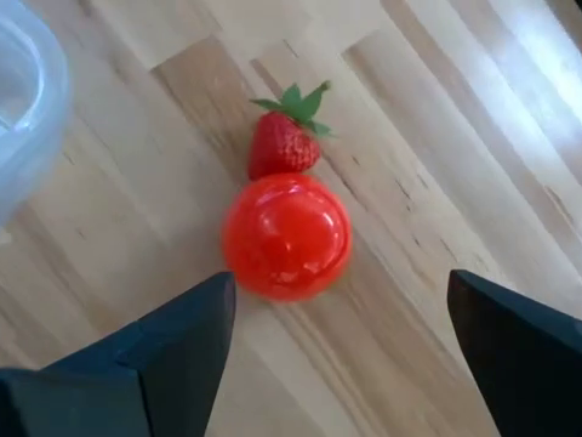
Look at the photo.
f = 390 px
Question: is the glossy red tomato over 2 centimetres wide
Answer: Yes.

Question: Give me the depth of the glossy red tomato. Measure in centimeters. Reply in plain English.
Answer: Seen from the camera, the glossy red tomato lies at a depth of 15.0 centimetres.

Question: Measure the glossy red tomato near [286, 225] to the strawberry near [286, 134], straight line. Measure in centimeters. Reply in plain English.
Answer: The segment joining the glossy red tomato near [286, 225] and the strawberry near [286, 134] has a length of 4.3 centimetres.

